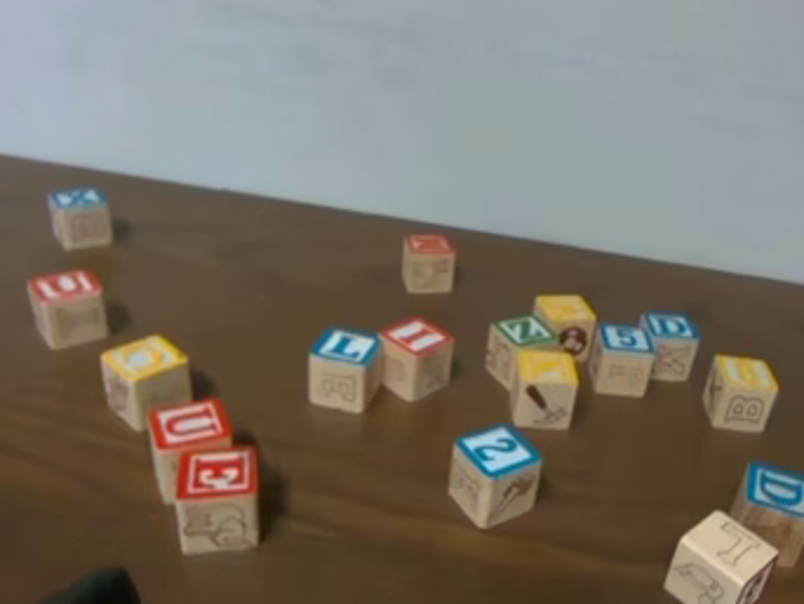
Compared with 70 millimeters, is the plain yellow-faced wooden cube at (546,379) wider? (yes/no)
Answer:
No.
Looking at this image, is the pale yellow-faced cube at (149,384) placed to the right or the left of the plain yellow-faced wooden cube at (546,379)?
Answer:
left
